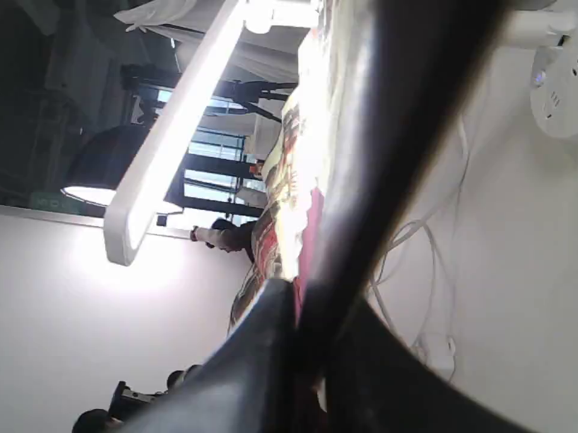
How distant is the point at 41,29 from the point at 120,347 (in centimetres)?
312.7

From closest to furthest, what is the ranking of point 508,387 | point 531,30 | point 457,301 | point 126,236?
point 126,236 < point 531,30 < point 508,387 < point 457,301

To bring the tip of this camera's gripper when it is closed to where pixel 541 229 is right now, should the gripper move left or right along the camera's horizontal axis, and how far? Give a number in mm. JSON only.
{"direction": "right", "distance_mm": 249}

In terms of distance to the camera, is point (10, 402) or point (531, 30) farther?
point (10, 402)

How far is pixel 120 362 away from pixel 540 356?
386.3 centimetres

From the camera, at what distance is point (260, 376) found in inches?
3.02

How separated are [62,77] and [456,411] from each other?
18.666 feet

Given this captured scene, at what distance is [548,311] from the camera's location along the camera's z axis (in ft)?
1.702

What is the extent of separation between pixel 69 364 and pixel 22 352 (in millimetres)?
337

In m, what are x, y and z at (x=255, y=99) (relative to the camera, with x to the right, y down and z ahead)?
(-0.182, -0.636, 2.946)

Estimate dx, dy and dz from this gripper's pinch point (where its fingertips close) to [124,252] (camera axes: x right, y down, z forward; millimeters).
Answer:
(-76, -7, 122)

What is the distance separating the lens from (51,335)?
404.6 cm

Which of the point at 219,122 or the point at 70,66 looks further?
the point at 70,66

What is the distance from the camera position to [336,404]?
7.5 centimetres

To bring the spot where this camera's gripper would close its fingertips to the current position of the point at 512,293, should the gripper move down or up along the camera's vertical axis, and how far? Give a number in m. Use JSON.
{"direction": "down", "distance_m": 0.060}

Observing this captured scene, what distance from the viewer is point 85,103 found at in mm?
5214

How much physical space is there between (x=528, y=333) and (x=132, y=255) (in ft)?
1.443

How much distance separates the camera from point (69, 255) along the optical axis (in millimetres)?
4436

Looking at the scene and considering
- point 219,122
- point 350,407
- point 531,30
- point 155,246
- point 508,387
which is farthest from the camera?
point 155,246

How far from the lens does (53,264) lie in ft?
14.348

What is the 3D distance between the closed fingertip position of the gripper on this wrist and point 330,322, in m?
0.035

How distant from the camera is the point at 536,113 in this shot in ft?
1.674

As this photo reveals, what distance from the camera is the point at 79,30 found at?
5321mm

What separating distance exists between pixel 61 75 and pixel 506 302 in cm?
533.9

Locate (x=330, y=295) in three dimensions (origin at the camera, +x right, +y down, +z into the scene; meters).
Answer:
(0.006, 0.012, 0.084)

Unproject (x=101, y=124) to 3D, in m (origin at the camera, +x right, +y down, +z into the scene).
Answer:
(-1.776, -0.874, 5.237)

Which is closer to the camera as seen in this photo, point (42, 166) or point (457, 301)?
point (457, 301)
